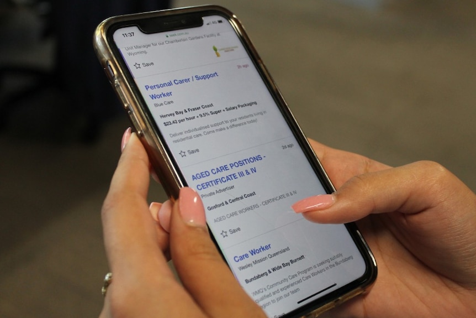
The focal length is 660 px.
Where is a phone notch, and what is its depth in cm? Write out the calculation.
Pixel: (169, 23)
Opposite edges: (137, 26), (202, 20)
Size in the image = √((202 - 137)² + (26 - 20)²) = 65 px
Real size ≈ 3.4 cm
Distance = focal length · real size / size in the image = 660 · 3.4 / 65 = 34.5 cm
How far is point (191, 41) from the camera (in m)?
0.34
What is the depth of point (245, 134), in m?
0.34
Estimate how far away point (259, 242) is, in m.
0.32
